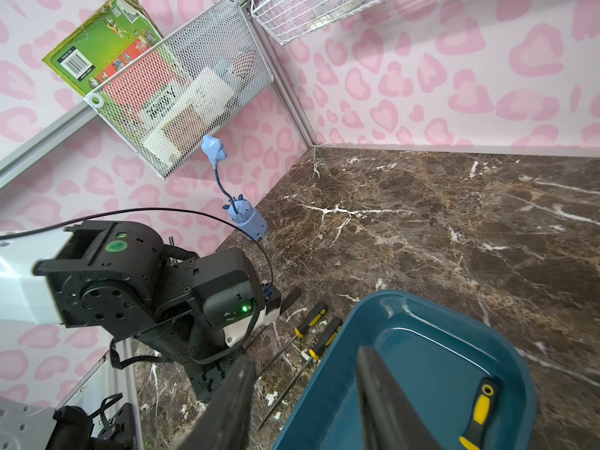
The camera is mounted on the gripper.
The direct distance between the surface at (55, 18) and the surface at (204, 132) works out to 12 inches.
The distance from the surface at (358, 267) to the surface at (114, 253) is 13 inches.
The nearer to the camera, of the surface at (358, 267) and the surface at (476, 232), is the surface at (476, 232).
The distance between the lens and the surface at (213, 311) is 9 inches.
